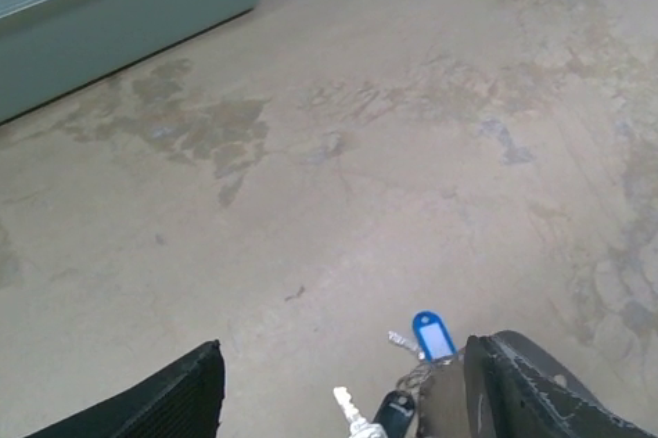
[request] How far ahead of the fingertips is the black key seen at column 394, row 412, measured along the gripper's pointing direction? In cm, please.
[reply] 9.8
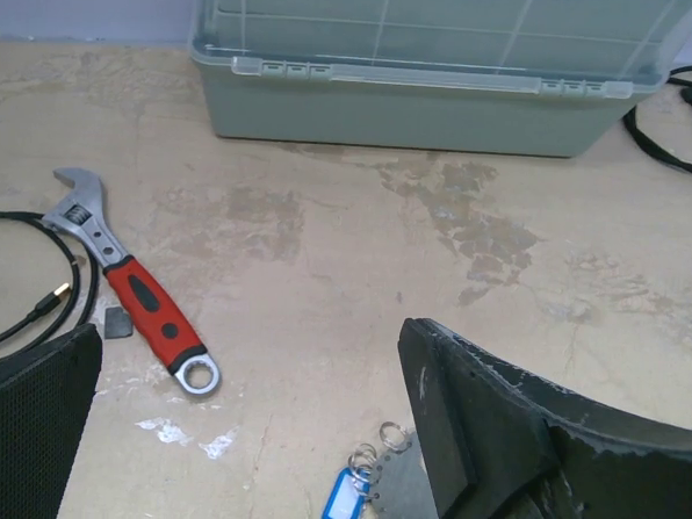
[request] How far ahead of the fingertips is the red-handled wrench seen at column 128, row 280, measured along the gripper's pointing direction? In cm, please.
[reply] 17.0
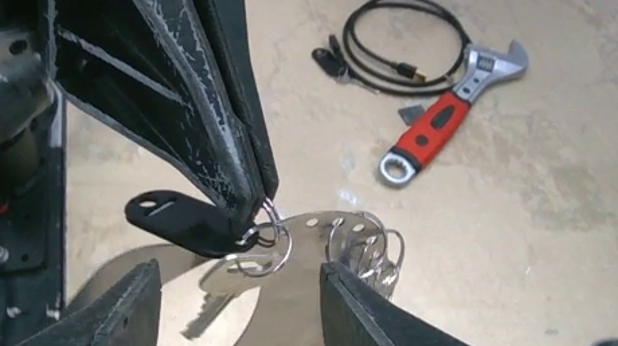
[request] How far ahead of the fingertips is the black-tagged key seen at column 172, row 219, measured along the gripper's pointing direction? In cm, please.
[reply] 3.0
